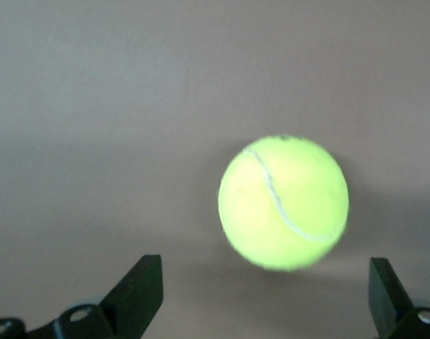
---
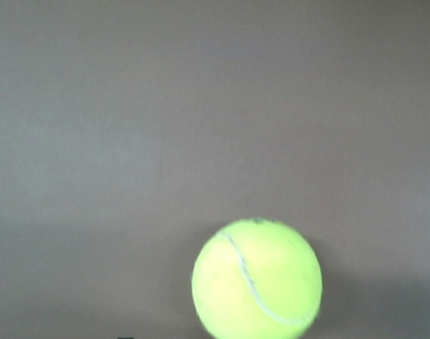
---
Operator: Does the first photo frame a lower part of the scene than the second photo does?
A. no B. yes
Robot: B. yes
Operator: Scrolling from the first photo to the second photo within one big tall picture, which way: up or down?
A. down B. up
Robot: B. up
